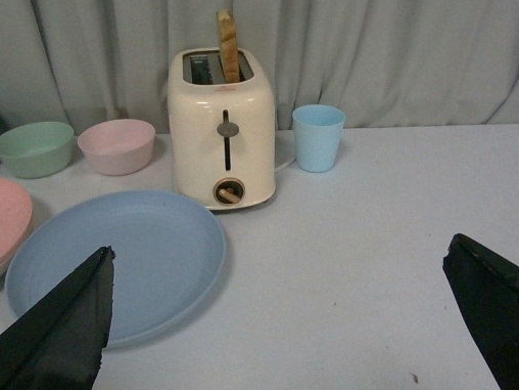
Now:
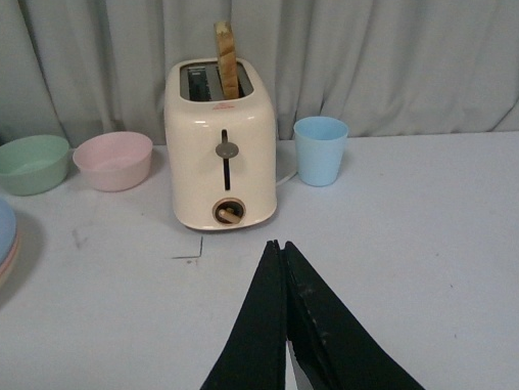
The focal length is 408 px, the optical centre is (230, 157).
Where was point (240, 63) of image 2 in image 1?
[241, 52]
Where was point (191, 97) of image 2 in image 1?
[194, 81]
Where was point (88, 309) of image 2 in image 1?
hidden
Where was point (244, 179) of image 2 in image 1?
[244, 159]
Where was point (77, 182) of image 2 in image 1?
[81, 166]
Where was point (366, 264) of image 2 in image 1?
[361, 243]
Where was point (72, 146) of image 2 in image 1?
[76, 133]
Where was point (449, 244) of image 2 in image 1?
[441, 225]
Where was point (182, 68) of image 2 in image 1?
[185, 55]
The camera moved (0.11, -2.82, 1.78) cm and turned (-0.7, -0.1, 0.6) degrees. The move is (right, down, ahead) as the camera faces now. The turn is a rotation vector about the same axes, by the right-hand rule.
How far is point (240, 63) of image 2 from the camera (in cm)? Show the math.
Match in image 1: (241, 52)
Lens distortion: small
With the camera's turn undone = (241, 52) rotated by (0.7, 0.1, -0.6) degrees = (241, 47)
Shift in y = 47 - 63 = -16 px
Pixels from centre = 47 - 157 = -110 px
Depth = (focal length * move down - pixels from centre * move ahead) / shift = (408 * (-2.82) - (-110) * 1.78) / (-16) = (-1150.56 - (-195.8)) / (-16) = -954.76 / (-16) = 59.7 cm
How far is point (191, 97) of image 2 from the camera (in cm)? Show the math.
Match in image 1: (194, 81)
Lens distortion: small
With the camera's turn undone = (194, 81) rotated by (0.7, 0.1, -0.6) degrees = (194, 76)
Shift in y = 76 - 97 = -21 px
Pixels from centre = 76 - 157 = -81 px
Depth = (focal length * move down - pixels from centre * move ahead) / shift = (408 * (-2.82) - (-81) * 1.78) / (-21) = (-1150.56 - (-144.18)) / (-21) = -1006.38 / (-21) = 47.9 cm
